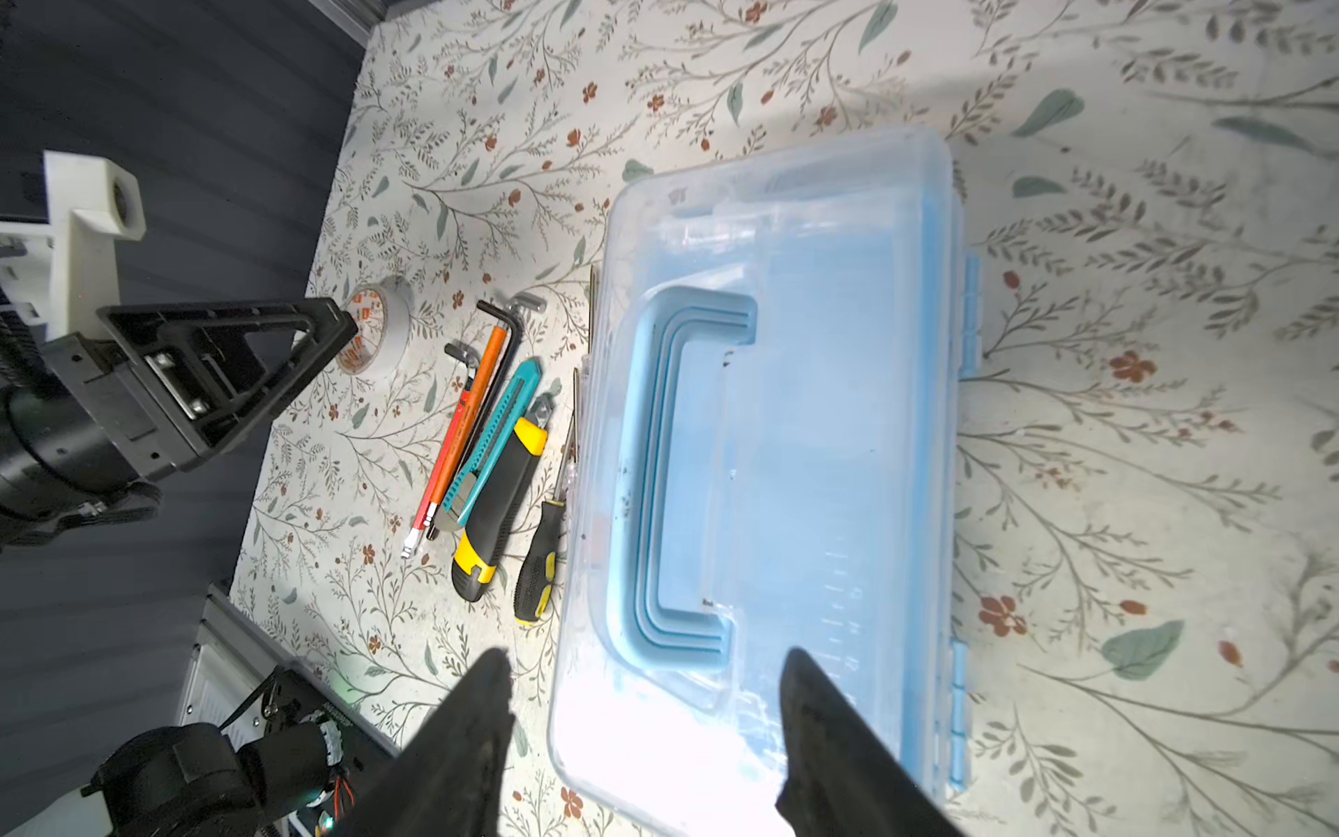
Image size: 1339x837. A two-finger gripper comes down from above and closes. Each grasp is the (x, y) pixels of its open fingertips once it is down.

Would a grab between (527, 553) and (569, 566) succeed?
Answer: Yes

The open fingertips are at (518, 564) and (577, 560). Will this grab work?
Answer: Yes

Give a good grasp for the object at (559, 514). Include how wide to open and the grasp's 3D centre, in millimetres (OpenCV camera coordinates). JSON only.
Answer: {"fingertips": [[522, 531], [577, 603]], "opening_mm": 71, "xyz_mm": [-73, 111, 353]}

